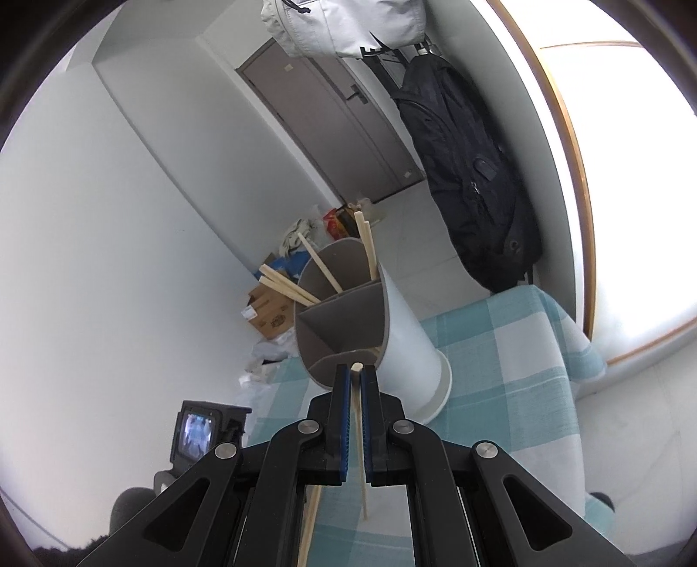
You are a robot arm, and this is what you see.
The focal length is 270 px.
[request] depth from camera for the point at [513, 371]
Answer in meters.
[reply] 0.228 m.
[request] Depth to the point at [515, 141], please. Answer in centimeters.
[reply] 27.6 cm.
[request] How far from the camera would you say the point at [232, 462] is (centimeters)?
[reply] 6.0 cm.
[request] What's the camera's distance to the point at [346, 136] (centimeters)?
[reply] 212.7 cm.
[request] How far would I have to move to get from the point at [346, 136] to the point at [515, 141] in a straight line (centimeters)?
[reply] 227.8 cm.
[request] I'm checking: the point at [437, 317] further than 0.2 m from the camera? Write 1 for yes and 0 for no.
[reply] 1
